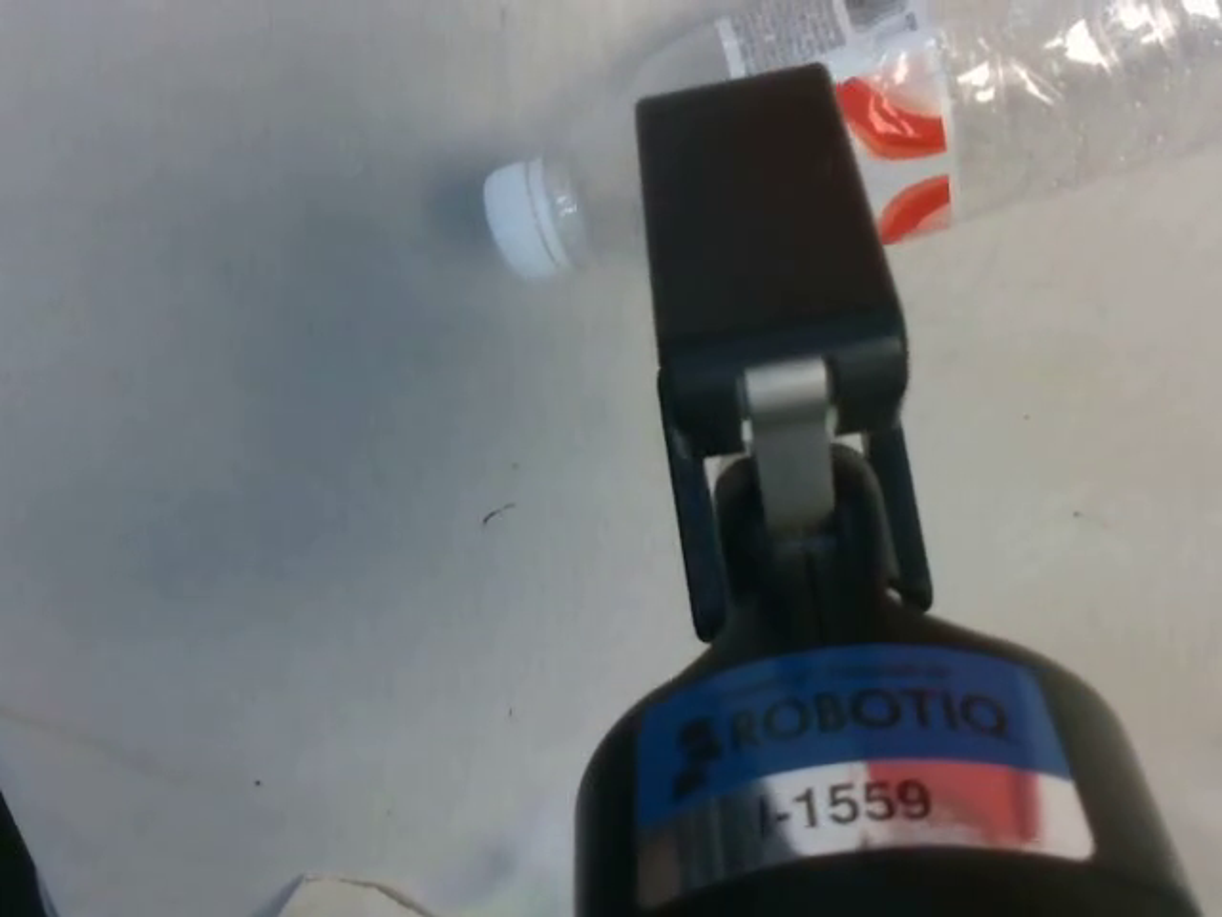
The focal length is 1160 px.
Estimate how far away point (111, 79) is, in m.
0.33
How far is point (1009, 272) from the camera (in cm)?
38.1
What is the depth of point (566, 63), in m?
0.33
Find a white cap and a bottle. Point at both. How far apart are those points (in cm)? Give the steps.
White cap: at (520, 211), depth ≈ 31.5 cm
Bottle: at (982, 106), depth ≈ 27.9 cm
Gap across the image ≈ 11.4 cm
Depth gap = 31.5 - 27.9 = 3.6 cm
Straight-line distance = sqrt(gap across the image^2 + depth gap^2) = sqrt(11.4^2 + 3.6^2) = 12.0 cm
